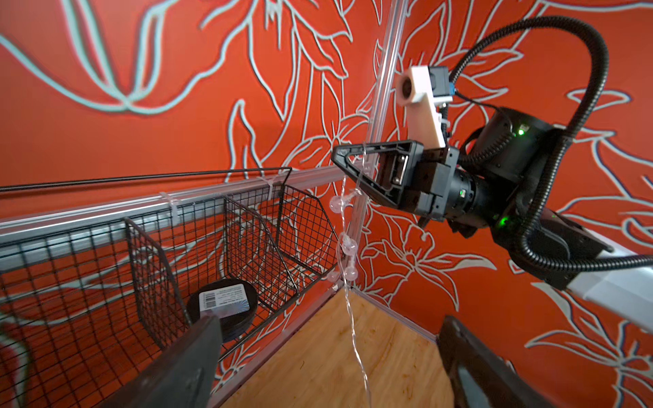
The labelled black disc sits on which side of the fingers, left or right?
left
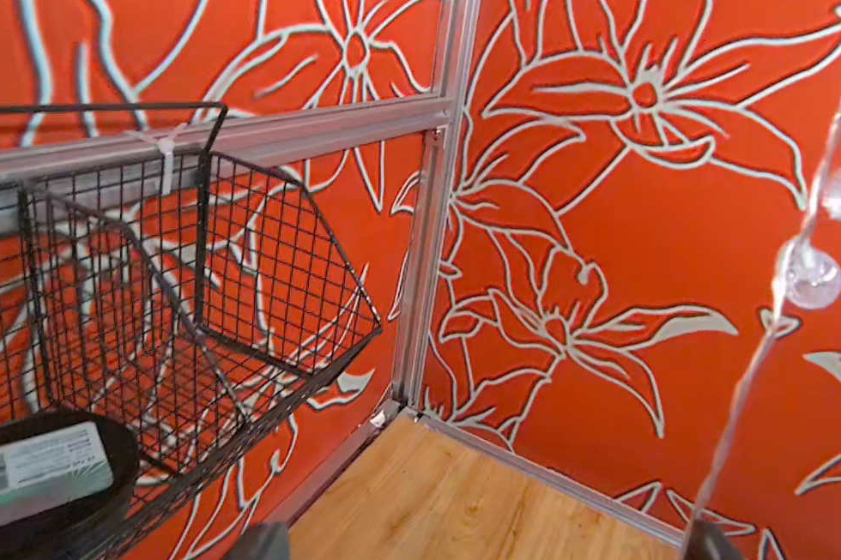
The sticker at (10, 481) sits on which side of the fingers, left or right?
left
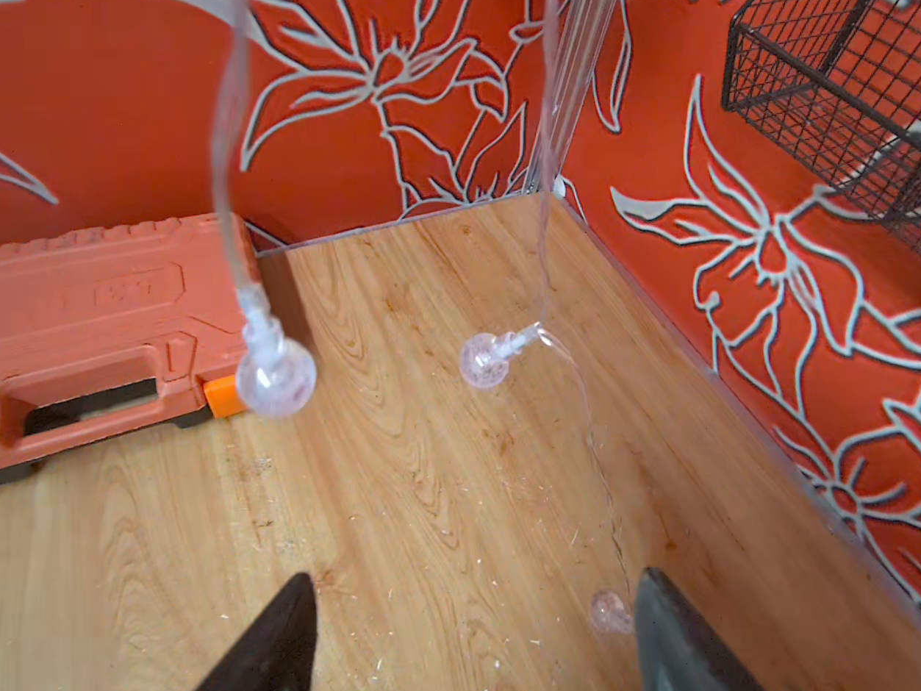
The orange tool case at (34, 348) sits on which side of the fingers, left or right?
left
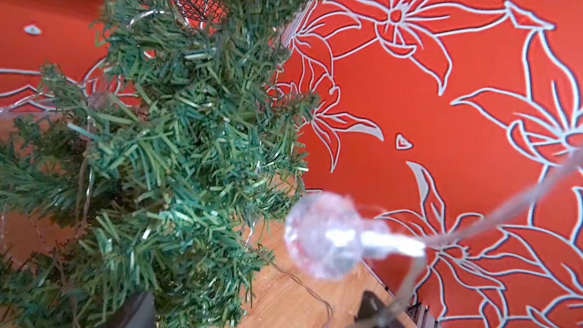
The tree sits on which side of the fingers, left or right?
left
